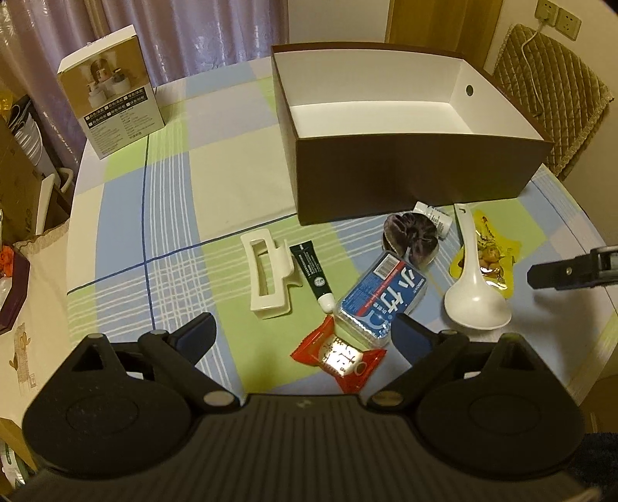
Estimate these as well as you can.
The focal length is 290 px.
Q1. Along the viewing direction, how far away is point 439,124?
A1. 42.5 cm.

Q2. Along the viewing direction, how far away is point 369,69?
A2. 39.4 cm.

Q3. Along the viewing direction, how far away is point 352,27?
A3. 73.1 cm.

